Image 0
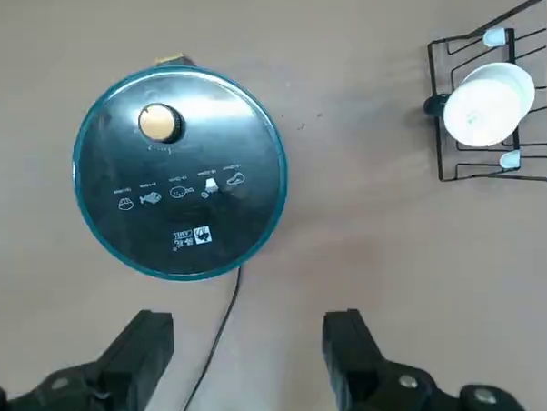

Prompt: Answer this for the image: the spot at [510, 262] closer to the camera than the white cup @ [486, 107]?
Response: no

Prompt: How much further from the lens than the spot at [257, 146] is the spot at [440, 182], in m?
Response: 0.264m

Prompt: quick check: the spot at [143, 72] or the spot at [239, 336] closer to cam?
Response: the spot at [143, 72]

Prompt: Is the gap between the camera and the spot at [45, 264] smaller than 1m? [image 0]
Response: yes

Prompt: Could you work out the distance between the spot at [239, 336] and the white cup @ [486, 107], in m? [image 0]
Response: 0.536m

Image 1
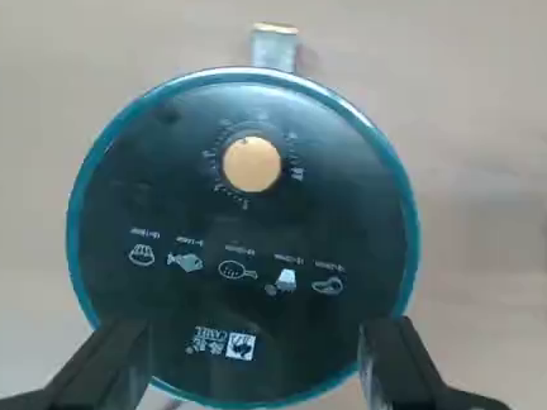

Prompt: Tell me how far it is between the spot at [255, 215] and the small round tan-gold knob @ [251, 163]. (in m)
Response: 0.038m

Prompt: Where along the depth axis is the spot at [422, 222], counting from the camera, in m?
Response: 0.548m

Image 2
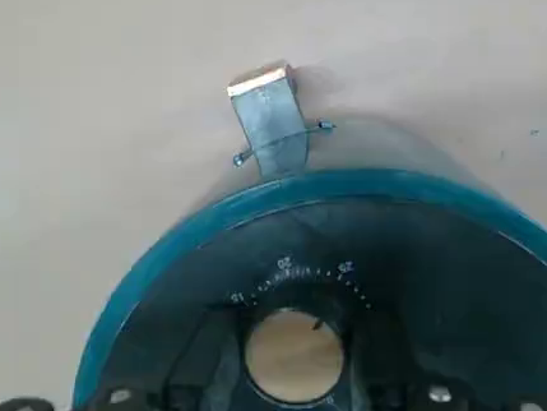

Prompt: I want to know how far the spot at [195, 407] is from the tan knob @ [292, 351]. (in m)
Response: 0.045m

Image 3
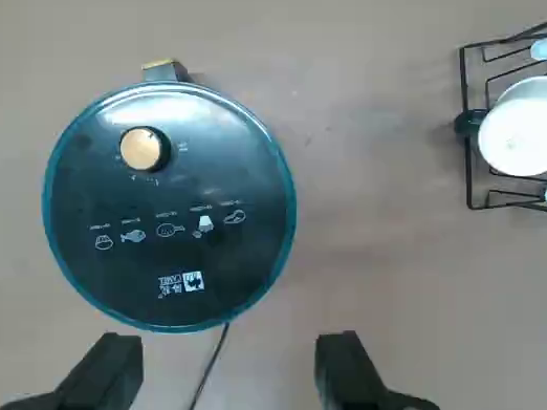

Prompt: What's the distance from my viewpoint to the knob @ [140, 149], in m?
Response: 0.299m

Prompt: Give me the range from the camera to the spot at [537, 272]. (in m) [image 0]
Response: 0.624m

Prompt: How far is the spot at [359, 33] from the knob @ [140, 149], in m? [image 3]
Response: 0.390m

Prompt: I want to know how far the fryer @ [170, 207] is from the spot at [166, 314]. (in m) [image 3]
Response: 0.092m

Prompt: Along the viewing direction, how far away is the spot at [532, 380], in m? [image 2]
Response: 0.168m

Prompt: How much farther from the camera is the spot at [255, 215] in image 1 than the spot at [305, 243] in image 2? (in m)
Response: 0.120m

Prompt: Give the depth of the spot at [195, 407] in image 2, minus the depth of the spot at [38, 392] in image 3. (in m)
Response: -0.517m

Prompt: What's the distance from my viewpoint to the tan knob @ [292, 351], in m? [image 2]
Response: 0.151m

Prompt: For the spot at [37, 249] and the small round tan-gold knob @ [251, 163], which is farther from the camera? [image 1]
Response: the spot at [37, 249]

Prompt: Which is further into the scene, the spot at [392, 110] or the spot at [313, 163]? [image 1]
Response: the spot at [392, 110]

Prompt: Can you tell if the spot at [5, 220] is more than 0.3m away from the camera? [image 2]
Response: yes

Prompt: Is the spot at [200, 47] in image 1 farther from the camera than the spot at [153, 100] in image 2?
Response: yes

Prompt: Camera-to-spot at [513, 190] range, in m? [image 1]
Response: 0.536m

